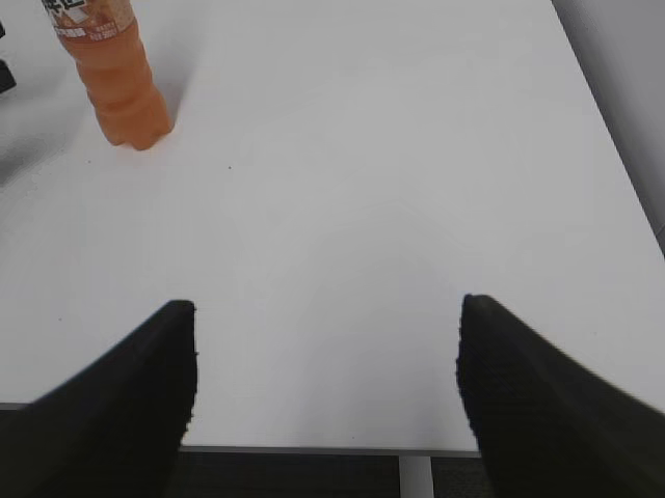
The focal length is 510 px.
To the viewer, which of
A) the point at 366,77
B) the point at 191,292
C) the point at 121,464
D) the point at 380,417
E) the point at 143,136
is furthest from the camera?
the point at 366,77

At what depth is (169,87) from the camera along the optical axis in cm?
53.1

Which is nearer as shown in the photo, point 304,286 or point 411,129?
point 304,286

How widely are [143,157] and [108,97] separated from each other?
0.066m

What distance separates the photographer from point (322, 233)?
42.1 cm

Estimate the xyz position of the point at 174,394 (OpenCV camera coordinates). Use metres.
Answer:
(-0.033, 0.034, 0.104)

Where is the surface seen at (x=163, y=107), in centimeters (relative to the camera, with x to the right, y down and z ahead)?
(-15.9, -11.3, 47.5)

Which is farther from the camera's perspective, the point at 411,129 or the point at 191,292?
the point at 411,129

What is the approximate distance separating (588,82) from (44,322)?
0.575 meters

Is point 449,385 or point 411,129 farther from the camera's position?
point 411,129

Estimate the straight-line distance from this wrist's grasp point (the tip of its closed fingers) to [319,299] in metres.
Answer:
0.266

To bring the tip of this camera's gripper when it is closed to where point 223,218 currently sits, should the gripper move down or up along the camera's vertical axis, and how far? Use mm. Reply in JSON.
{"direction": "up", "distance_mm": 35}

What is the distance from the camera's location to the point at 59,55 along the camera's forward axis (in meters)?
0.560

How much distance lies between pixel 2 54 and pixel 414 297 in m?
0.519

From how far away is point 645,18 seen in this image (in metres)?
0.484

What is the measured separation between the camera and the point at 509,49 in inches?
22.17

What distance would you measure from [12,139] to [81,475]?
51.2 centimetres

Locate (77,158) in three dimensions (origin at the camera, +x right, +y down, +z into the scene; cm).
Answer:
(-23.7, -6.6, 47.2)

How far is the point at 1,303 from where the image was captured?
38.4cm

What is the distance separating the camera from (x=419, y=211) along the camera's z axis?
43.4cm

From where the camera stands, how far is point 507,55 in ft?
1.828

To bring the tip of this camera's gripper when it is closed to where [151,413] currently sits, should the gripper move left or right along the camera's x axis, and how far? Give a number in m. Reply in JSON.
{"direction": "left", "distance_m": 0.032}

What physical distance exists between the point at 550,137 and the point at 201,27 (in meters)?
0.400

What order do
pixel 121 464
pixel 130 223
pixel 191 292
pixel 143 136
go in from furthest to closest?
pixel 143 136
pixel 130 223
pixel 191 292
pixel 121 464

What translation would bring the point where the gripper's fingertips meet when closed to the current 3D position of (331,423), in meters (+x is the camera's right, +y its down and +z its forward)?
(-0.001, 0.102, 0.213)

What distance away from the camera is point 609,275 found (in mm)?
397

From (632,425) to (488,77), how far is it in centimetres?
51.7
